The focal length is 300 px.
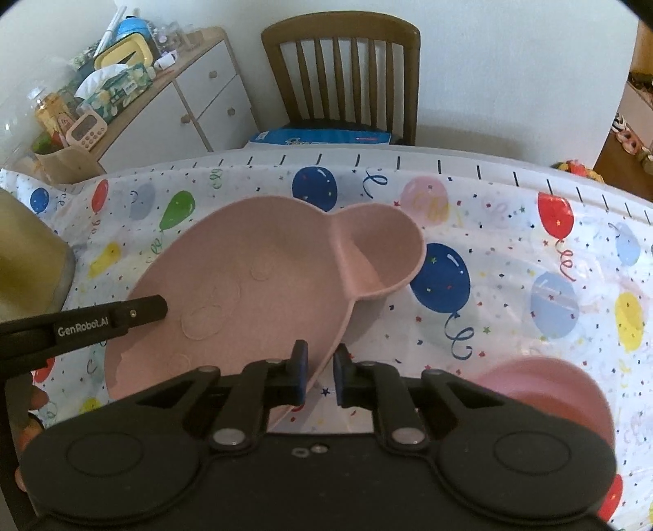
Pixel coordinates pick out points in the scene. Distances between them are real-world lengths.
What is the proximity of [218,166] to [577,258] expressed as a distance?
0.353 m

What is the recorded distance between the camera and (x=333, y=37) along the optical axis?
64.5cm

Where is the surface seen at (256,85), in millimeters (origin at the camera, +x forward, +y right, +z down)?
(839, -210, -632)

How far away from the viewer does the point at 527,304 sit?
179 mm

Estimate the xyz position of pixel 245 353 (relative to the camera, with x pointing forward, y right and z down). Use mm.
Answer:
(181, -46, 47)

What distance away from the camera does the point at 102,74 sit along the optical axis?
0.414m

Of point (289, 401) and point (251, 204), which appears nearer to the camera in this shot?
point (289, 401)

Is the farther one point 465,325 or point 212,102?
point 212,102

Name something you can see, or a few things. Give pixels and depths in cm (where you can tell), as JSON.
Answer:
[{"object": "wooden chair", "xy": [343, 74], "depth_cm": 74.5}, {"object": "blue pack", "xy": [323, 137], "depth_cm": 81.3}, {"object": "pink bowl", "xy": [550, 392]}]

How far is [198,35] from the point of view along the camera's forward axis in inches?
25.51

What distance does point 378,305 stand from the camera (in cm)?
19.8

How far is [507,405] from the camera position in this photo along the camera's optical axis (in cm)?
6.1

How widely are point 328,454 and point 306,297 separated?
0.441 ft

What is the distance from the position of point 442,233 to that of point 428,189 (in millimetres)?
43

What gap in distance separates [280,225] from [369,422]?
136mm

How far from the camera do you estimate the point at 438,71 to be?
2.262 feet

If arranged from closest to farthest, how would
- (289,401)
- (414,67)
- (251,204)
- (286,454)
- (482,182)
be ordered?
1. (286,454)
2. (289,401)
3. (251,204)
4. (482,182)
5. (414,67)

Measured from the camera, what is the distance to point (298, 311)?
0.598ft
